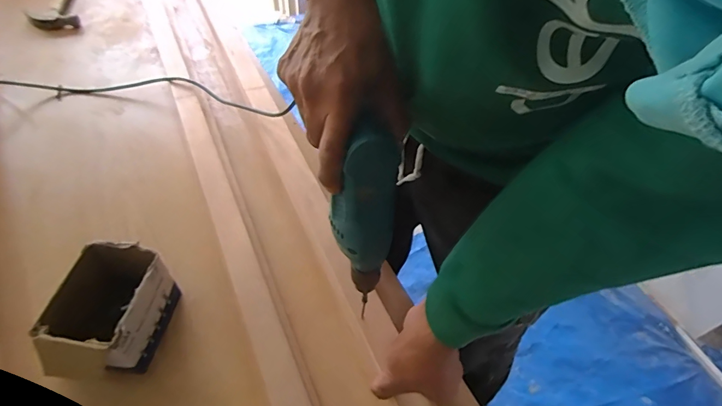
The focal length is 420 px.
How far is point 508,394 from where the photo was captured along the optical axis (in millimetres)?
1135

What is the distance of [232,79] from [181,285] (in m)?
0.530

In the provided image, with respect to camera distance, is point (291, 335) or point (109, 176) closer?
point (291, 335)

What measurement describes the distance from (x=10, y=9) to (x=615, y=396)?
1.843 metres

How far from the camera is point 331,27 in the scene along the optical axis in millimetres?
324

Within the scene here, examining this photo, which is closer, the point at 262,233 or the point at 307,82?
the point at 307,82

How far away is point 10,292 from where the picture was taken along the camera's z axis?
571 millimetres

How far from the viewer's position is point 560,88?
262 mm

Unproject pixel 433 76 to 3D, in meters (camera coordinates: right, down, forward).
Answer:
(0.051, -0.089, 0.295)

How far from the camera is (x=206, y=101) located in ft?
2.806

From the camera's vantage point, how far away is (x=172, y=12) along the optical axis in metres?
1.079

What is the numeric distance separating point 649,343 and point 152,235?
1325mm

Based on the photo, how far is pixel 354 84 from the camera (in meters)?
0.320

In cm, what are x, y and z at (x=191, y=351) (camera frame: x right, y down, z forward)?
(-22.7, 20.0, 56.5)

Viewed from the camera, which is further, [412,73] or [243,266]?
[243,266]

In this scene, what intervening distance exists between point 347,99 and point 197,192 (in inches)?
19.81

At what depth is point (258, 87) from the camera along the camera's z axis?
2.690 feet

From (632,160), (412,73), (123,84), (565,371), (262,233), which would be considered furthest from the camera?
(565,371)

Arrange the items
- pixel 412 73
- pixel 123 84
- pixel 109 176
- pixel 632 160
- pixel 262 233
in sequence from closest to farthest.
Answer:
1. pixel 632 160
2. pixel 412 73
3. pixel 262 233
4. pixel 109 176
5. pixel 123 84

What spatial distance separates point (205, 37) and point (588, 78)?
101.6 centimetres

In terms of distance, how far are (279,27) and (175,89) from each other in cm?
165.4

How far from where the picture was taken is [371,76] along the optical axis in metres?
0.324

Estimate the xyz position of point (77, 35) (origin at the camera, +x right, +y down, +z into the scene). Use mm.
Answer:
(-676, -400, 1003)
